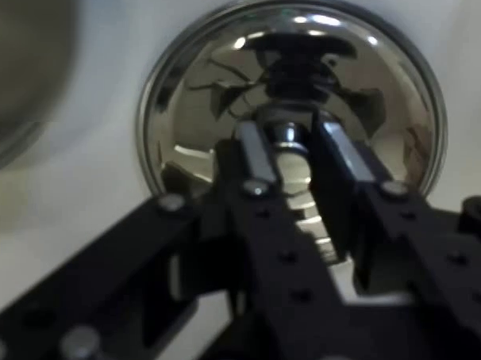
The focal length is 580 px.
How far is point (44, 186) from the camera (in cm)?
20.5
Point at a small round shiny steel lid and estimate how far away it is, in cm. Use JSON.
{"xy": [291, 47], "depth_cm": 17.3}
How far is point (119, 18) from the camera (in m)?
0.182
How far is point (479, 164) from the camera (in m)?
0.189
